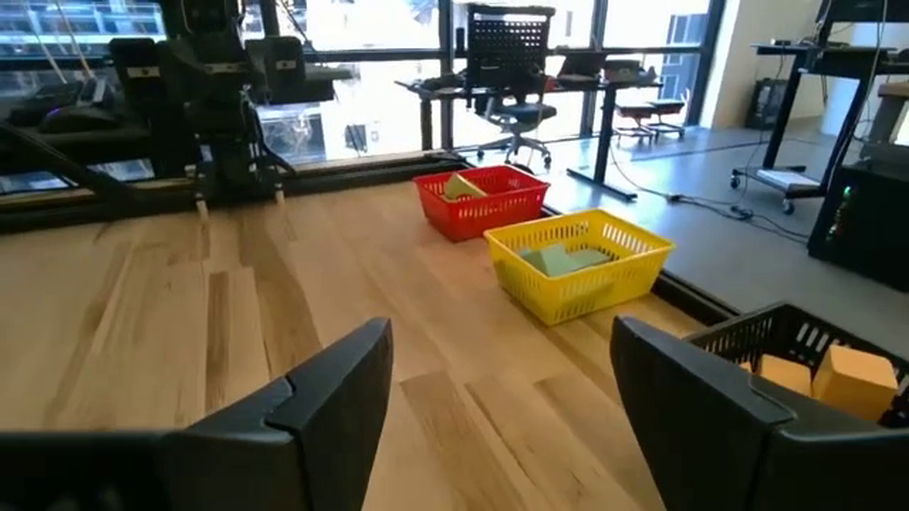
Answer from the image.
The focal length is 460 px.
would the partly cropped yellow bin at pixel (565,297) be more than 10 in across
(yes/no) No
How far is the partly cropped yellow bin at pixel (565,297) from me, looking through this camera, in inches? 15.8 in
